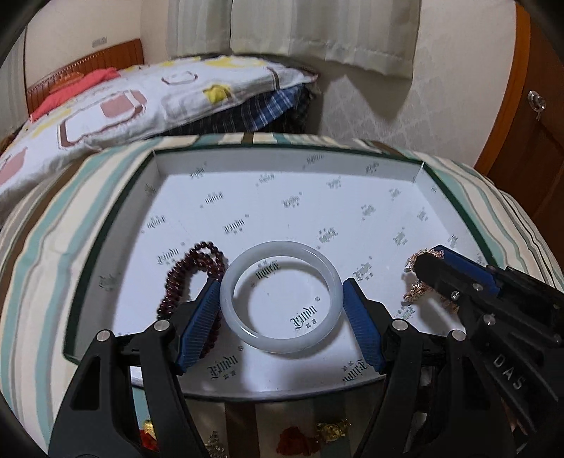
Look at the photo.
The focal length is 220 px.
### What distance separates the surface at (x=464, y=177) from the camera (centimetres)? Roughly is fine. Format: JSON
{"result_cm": 31}

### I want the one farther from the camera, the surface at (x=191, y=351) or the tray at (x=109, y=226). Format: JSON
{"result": "tray at (x=109, y=226)"}

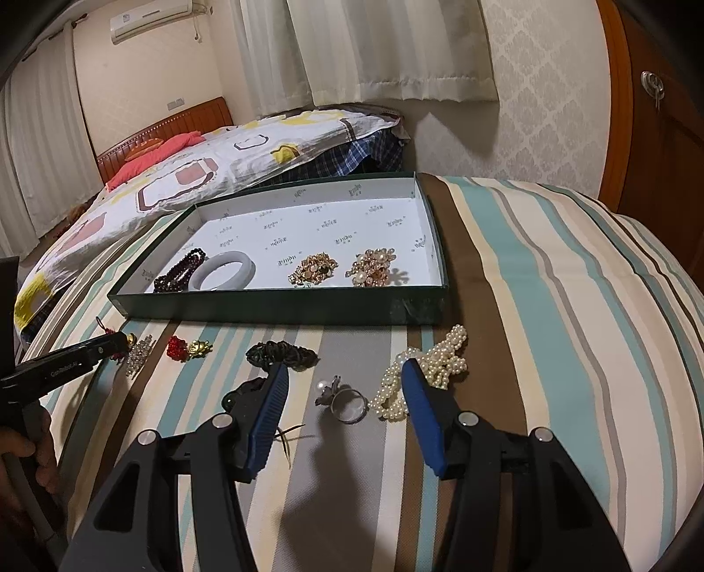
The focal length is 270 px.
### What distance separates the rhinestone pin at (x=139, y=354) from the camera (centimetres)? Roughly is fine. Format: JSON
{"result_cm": 19}

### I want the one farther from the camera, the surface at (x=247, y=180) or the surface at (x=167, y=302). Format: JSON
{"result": "surface at (x=247, y=180)"}

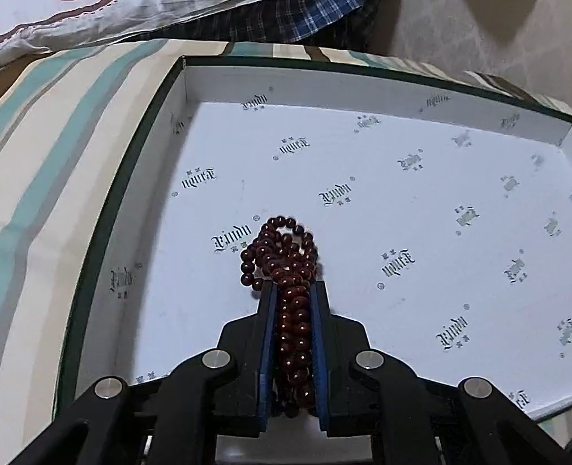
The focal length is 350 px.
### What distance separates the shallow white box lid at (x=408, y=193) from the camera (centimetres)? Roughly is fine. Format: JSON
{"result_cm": 19}

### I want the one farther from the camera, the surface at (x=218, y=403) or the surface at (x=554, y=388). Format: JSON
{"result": "surface at (x=554, y=388)"}

